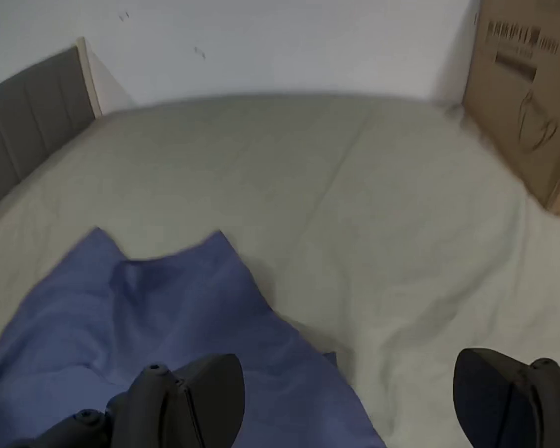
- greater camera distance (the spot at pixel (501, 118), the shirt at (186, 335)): The spot at pixel (501, 118).
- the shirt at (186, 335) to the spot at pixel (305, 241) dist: 0.179 meters.
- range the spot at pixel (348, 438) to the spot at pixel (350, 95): 0.884 meters.
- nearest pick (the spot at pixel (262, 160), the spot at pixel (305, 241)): The spot at pixel (305, 241).
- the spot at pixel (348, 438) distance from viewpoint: 0.177 meters.
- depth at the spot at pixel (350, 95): 0.821 meters.
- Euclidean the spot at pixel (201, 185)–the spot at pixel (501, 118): 0.682 meters.
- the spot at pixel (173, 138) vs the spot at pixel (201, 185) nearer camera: The spot at pixel (201, 185).
